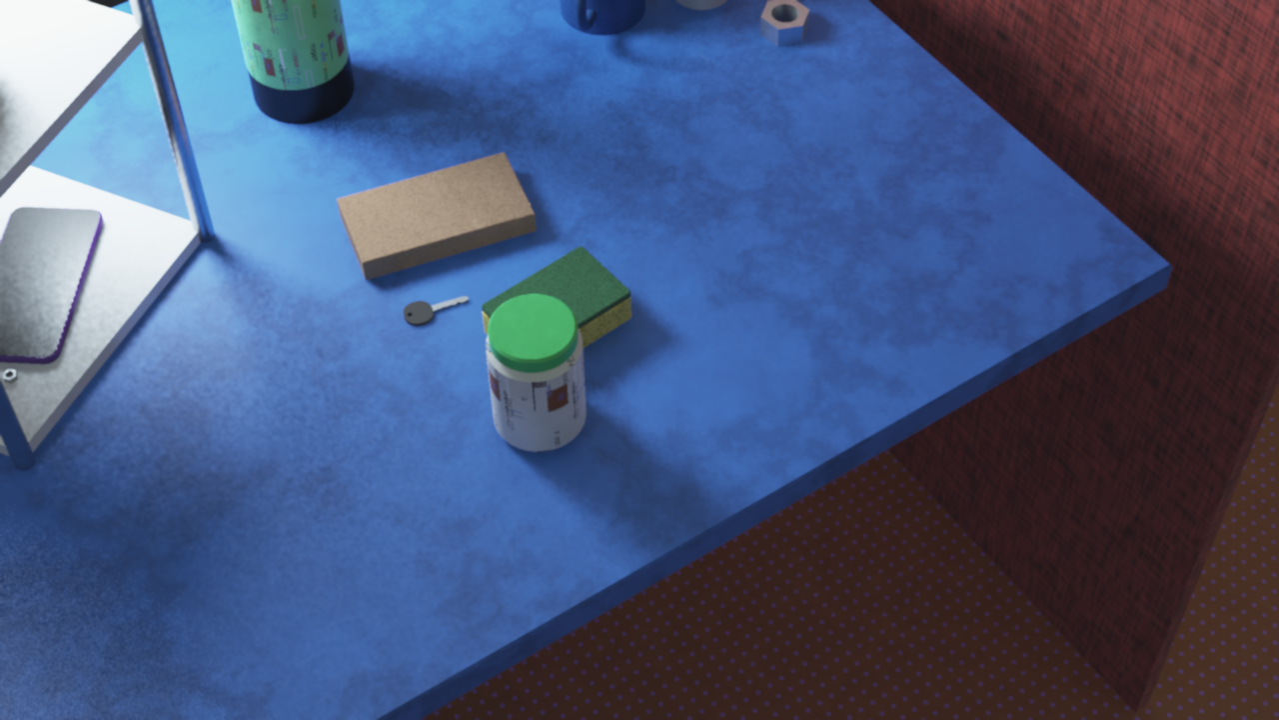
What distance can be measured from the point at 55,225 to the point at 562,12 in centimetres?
48.6

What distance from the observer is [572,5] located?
1.692 metres

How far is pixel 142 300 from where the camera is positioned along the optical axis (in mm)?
1497

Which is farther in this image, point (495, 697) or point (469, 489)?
point (495, 697)

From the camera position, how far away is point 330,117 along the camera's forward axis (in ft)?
5.390

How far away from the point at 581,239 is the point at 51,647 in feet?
1.710

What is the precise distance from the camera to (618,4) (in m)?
1.682

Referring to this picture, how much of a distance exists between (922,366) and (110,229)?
661 mm

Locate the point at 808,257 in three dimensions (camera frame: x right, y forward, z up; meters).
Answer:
(0.137, 1.536, 0.083)

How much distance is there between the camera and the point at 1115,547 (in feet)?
7.123

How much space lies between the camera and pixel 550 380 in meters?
1.347

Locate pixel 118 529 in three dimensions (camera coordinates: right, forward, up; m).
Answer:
(-0.376, 1.376, -0.122)

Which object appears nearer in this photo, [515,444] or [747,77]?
[515,444]

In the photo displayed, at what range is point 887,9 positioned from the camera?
6.798 feet

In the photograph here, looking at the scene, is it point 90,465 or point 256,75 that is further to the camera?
point 256,75

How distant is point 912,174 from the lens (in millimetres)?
1593

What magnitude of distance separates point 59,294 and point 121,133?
0.202 meters
